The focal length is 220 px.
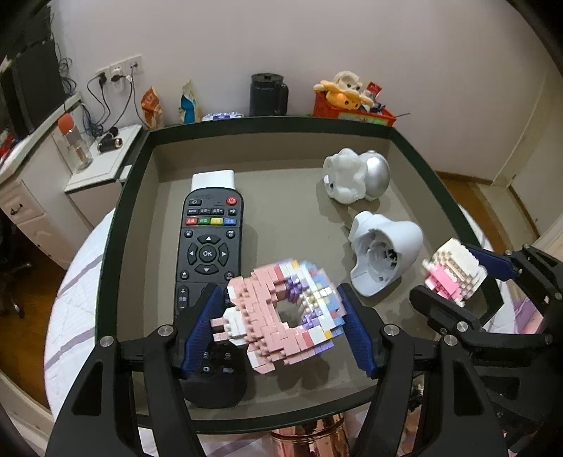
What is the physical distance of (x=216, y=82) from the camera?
74.5cm

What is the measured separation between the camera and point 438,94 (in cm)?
83.9

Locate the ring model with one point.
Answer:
(281, 309)

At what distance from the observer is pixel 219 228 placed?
0.142 m

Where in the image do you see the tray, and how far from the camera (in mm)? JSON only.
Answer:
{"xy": [116, 224], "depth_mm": 115}

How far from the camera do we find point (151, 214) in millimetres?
175

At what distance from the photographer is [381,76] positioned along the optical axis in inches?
31.14

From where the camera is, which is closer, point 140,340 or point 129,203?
point 140,340

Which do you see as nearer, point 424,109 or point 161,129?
point 161,129

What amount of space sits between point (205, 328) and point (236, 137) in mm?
179

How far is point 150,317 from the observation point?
0.129m

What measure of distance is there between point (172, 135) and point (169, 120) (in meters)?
0.874

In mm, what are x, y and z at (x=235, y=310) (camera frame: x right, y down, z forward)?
(-18, 36, 92)

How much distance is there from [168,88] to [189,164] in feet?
2.734

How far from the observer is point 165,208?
18.7 centimetres

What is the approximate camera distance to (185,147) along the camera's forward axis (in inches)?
7.62

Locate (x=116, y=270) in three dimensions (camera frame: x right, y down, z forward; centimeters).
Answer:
(-10.0, 2.5, 10.8)

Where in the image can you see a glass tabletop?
(246, 427)

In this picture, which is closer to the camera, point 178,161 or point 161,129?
point 161,129

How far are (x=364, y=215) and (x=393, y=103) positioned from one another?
3.896 ft
